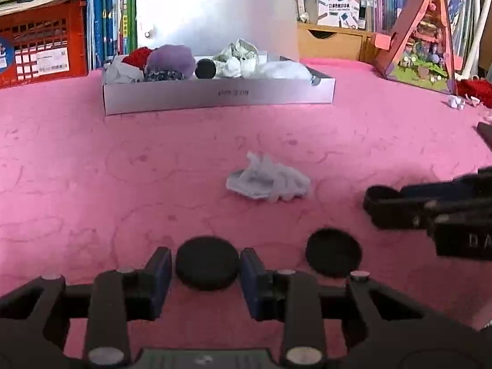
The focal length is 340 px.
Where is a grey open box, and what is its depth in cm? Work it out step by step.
Position in the image: (219, 97)
Edges: (218, 78), (219, 106)
Span in pixels = √((219 - 218)² + (106 - 78)²) = 28 px
Actual span ≈ 3.4 cm
Depth = focal length · actual span / span in pixels = 340 · 3.4 / 28 = 41.3 cm
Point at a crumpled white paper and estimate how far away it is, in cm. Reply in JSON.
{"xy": [268, 180], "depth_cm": 23.1}
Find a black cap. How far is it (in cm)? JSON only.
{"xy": [205, 68], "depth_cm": 50.1}
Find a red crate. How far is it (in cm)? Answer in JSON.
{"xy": [22, 47], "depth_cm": 51.5}
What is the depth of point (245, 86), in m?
0.394
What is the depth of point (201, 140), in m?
0.316
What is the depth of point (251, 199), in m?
0.232
